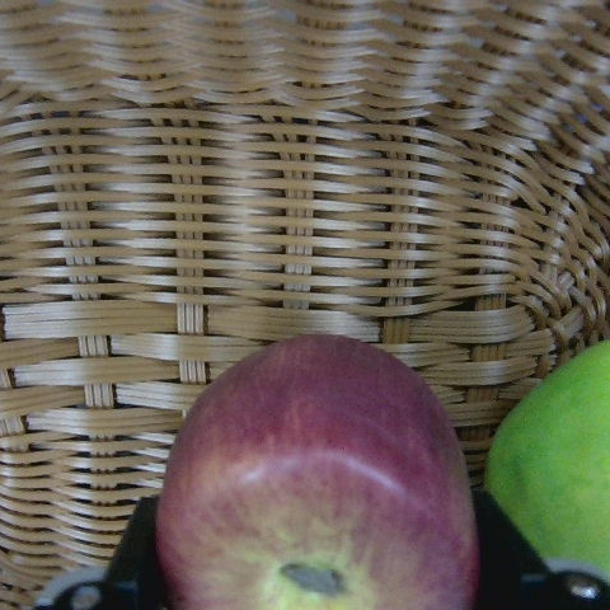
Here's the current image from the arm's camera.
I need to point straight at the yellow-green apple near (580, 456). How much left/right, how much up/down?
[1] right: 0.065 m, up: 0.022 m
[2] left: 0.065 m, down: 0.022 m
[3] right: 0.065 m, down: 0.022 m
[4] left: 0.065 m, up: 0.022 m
1
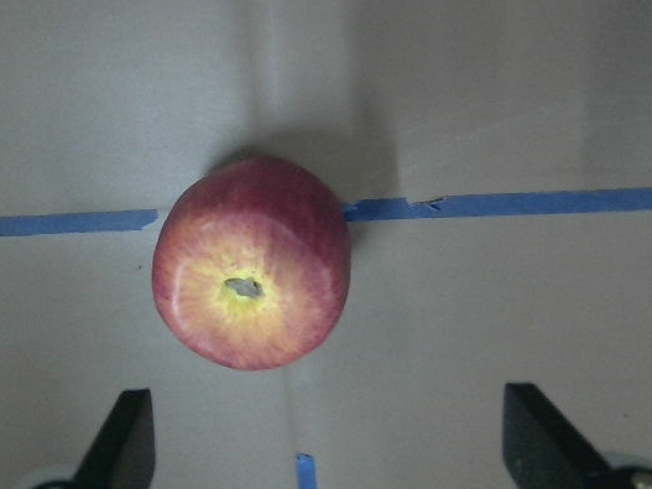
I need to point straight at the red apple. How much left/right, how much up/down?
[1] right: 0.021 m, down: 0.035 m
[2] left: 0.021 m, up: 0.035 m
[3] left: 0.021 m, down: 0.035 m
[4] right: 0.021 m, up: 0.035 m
2
